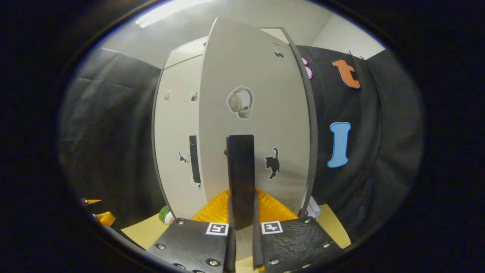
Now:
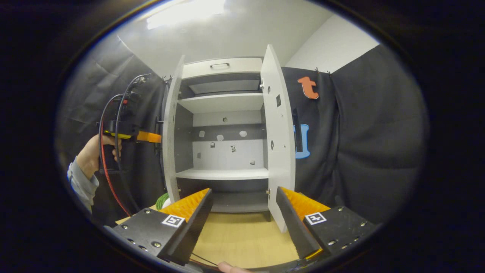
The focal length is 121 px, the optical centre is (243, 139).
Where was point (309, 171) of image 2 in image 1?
[344, 181]
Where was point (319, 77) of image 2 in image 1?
[355, 62]
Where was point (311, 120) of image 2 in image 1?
[353, 116]
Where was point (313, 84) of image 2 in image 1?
[351, 69]
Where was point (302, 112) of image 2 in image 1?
[343, 105]
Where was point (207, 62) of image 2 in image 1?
[201, 40]
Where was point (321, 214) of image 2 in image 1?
on the gripper
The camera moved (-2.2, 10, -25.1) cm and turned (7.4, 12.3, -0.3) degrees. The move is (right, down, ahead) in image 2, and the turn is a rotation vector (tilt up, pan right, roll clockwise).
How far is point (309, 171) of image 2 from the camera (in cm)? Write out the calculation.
Same point in image 1: (344, 181)
Lens distortion: too large to triangulate
Depth ≈ 88.0 cm
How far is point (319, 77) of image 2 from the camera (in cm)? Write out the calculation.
Same point in image 1: (355, 62)
Lens distortion: too large to triangulate
Depth ≈ 88.5 cm
